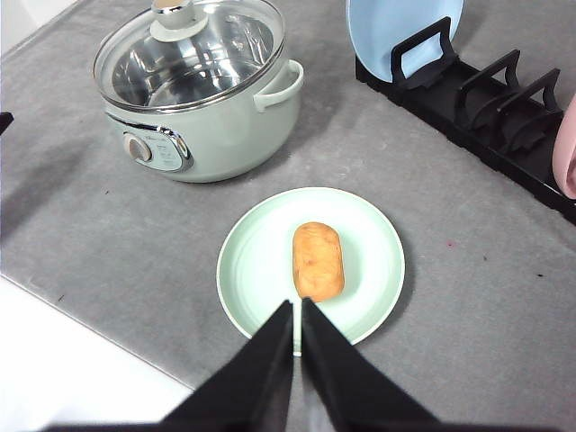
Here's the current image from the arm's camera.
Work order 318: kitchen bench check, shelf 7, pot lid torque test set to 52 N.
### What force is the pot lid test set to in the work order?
52 N

### Estimate the distance between the camera and the surface at (192, 188).
54.8 centimetres from the camera.

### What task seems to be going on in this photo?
The robot seems to be moving a food item between the plate and the pot.

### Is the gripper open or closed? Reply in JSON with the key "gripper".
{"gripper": "closed"}

### What's the camera's distance to the green plate at pixel (256, 271)?
I'd say 45.4 centimetres.

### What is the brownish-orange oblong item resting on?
It is resting on a pale green plate.

### Quick check: how far is the black plate rack at pixel (504, 126) from the grey table at pixel (109, 226)?
Approximately 51.8 centimetres.

### Tell me how far into the scene the steamer at pixel (202, 100) sits, measured from the camera.
It's about 43.3 centimetres away.

